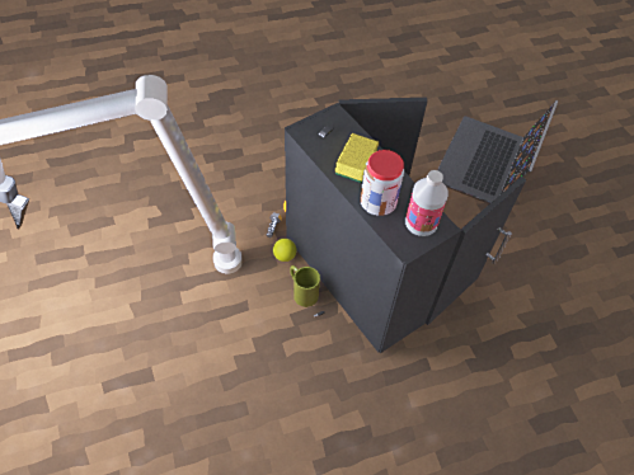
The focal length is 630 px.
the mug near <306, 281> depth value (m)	1.8
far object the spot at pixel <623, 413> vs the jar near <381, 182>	spot at pixel <623, 413>
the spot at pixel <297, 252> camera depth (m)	1.8
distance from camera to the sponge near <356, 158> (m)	1.4
